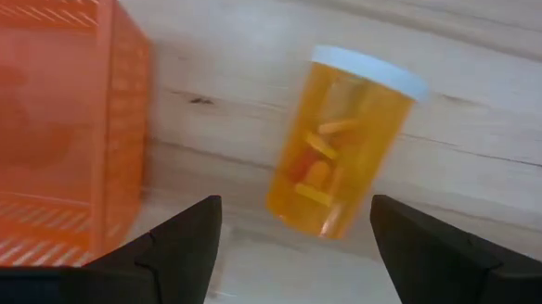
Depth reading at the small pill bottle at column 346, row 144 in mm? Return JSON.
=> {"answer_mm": 135}
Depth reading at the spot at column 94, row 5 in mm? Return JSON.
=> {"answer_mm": 111}
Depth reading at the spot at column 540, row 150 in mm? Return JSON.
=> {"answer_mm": 140}
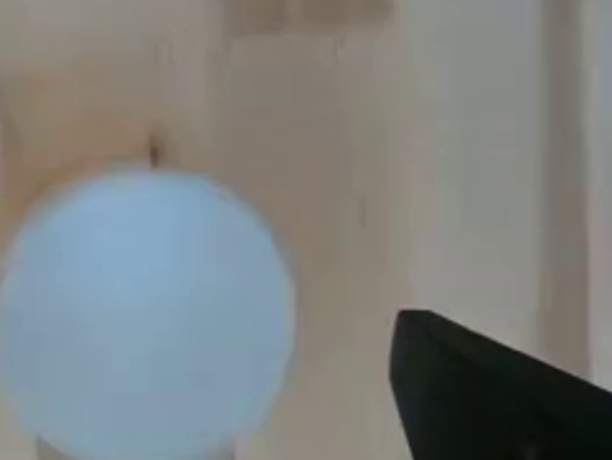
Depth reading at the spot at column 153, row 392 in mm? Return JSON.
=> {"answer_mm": 121}
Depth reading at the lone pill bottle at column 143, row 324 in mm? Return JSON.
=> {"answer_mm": 118}
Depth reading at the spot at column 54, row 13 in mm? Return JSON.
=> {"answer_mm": 169}
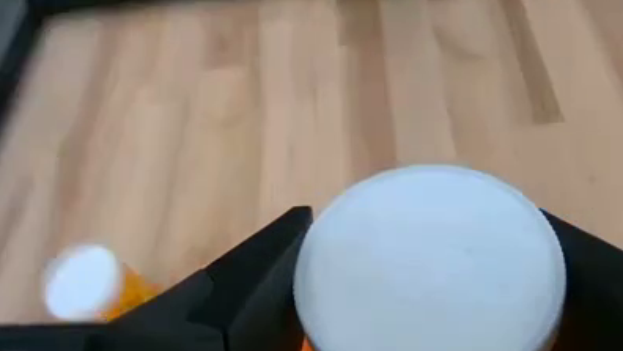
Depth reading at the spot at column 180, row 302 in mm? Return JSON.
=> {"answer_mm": 70}
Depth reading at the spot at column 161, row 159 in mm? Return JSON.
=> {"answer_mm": 440}
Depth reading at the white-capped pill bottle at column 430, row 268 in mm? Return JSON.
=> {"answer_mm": 82}
